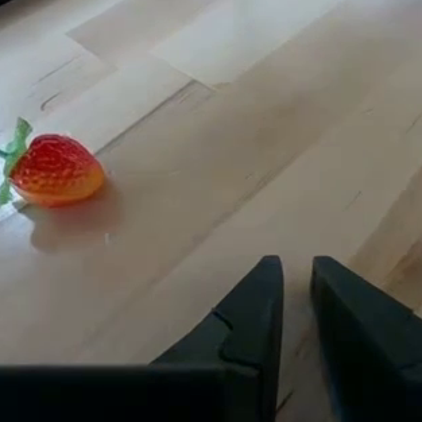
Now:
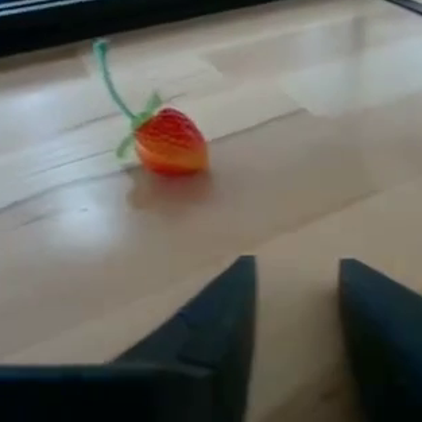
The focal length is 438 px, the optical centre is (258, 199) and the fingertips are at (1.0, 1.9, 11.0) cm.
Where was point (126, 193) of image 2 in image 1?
[28, 237]
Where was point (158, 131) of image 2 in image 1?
[35, 170]
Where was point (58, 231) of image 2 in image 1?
out of view
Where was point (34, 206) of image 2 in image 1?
out of view
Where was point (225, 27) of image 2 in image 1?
out of view
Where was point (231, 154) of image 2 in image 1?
[129, 157]
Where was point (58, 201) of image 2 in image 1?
out of view
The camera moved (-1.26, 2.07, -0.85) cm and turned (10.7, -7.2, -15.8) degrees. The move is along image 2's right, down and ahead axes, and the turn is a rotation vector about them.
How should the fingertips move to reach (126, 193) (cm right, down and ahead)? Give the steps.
Same point in image 1: (28, 237)
Lens distortion: small
Corrected for the turn = (28, 237) rotated by (-10.7, 7.2, 15.8) degrees = (77, 261)
Disparity in y = 261 - 193 = 68 px
Pixels from centre = 261 - 199 = 62 px
Depth = (focal length * move down - pixels from centre * move ahead) / disparity = (438 * 2.07 - 62 * (-0.85)) / 68 = (906.66 - (-52.7)) / 68 = 959.36 / 68 = 14.1 cm
Right of the camera = (x - centre x) * depth / focal length = (126 - 258) * 14.1 / 438 = -4.2 cm
Down from the camera = (y - centre y) * depth / focal length = (193 - 199) * 14.1 / 438 = -0.2 cm
Offset = (right, down, depth) - fingertips = (-4.2, -0.2, 14.1) - (1.0, 1.9, 11.0) = (-5.2, -2.1, 3.1) cm
Between the fingers? no
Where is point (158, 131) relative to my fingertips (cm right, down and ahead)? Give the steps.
Same point in image 1: (35, 170)
Lens distortion: small
Corrected for the turn = (35, 170) rotated by (-10.7, 7.2, 15.8) degrees = (105, 201)
Disparity in y = 201 - 131 = 70 px
Pixels from centre = 201 - 199 = 2 px
Depth = (focal length * move down - pixels from centre * move ahead) / disparity = (438 * 2.07 - 2 * (-0.85)) / 70 = (906.66 - (-1.7)) / 70 = 908.36 / 70 = 13.0 cm
Right of the camera = (x - centre x) * depth / focal length = (158 - 258) * 13.0 / 438 = -3.0 cm
Down from the camera = (y - centre y) * depth / focal length = (131 - 199) * 13.0 / 438 = -2.0 cm
Offset = (right, down, depth) - fingertips = (-3.0, -2.0, 13.0) - (1.0, 1.9, 11.0) = (-4.0, -3.9, 2.0) cm
Between the fingers? no
